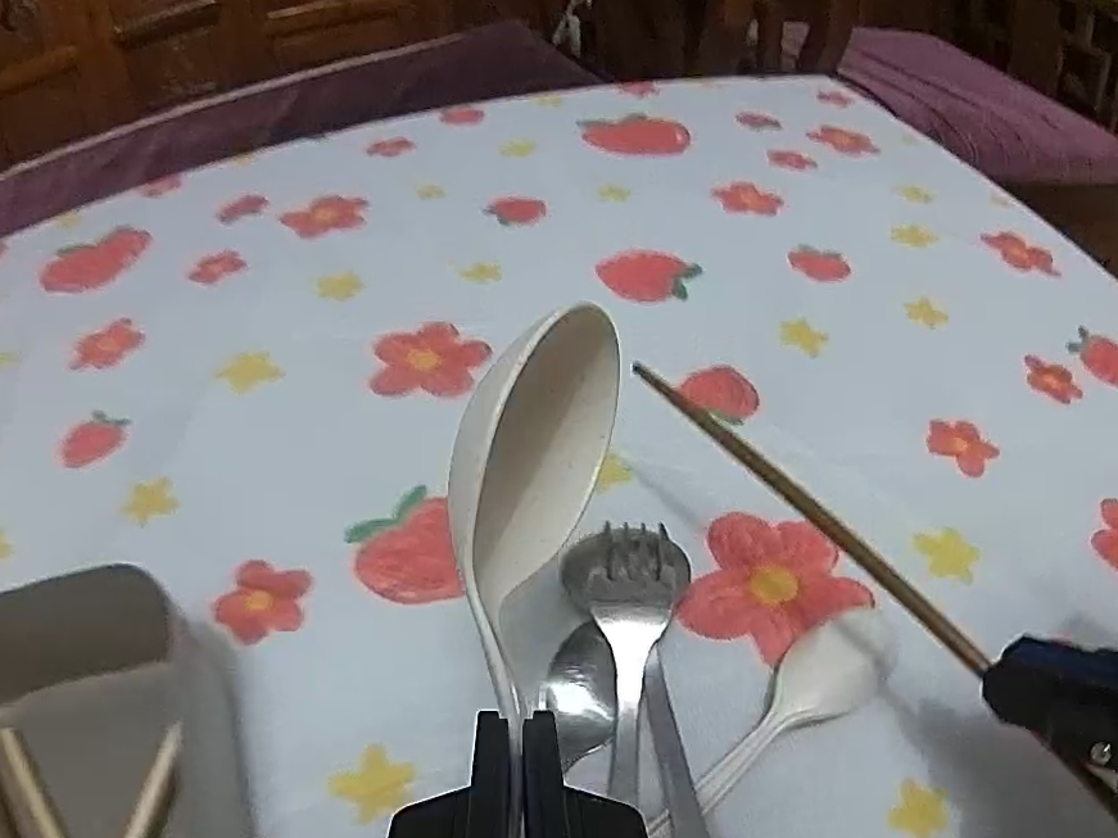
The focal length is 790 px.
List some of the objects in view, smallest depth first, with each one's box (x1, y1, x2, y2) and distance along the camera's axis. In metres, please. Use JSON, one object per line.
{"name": "metal spoon", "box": [538, 621, 615, 771], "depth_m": 0.235}
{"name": "metal fork", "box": [583, 526, 685, 806], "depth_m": 0.245}

